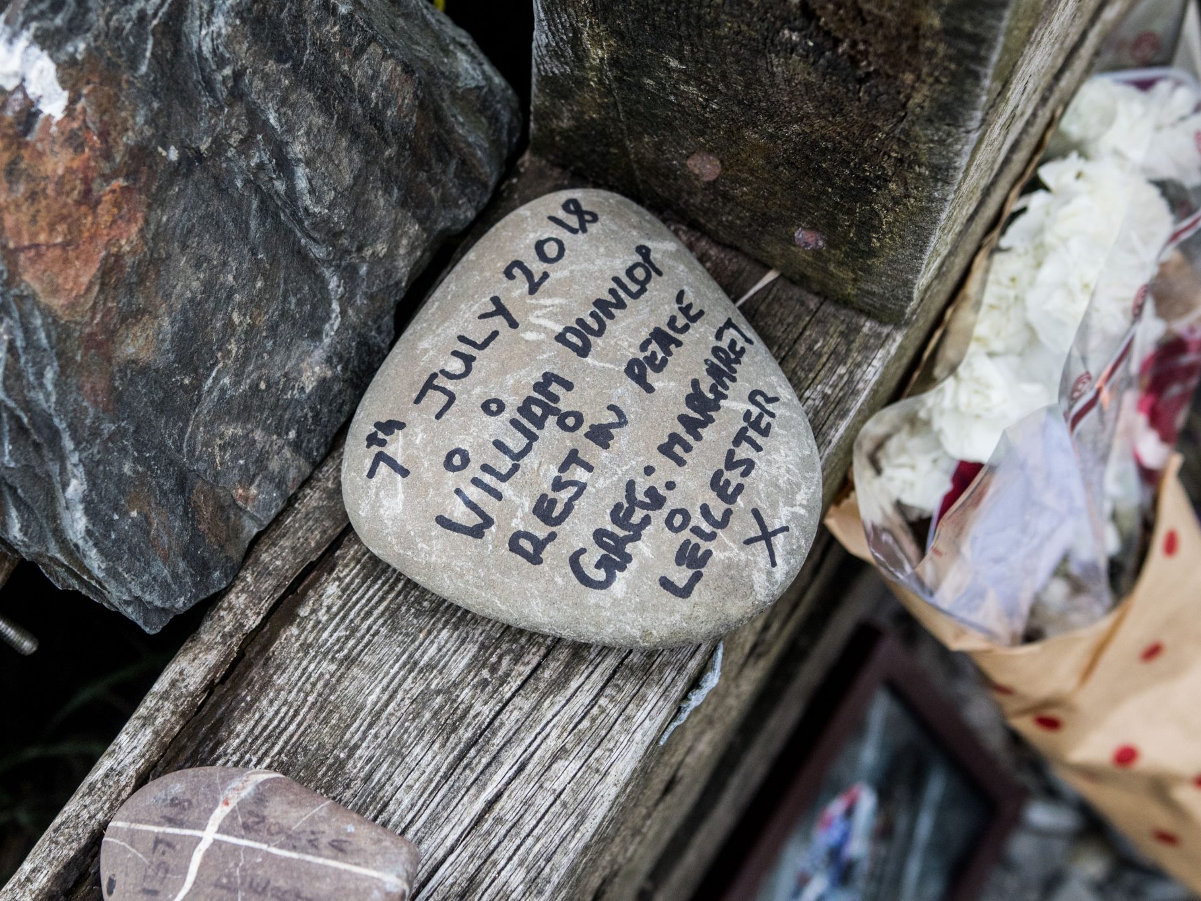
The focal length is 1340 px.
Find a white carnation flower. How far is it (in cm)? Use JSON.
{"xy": [1130, 266], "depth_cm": 41.6}
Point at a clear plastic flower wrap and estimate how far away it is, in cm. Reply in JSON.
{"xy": [1066, 354], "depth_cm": 39.1}
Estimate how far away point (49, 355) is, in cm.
29.8
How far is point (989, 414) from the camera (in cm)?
38.6
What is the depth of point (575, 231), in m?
0.36
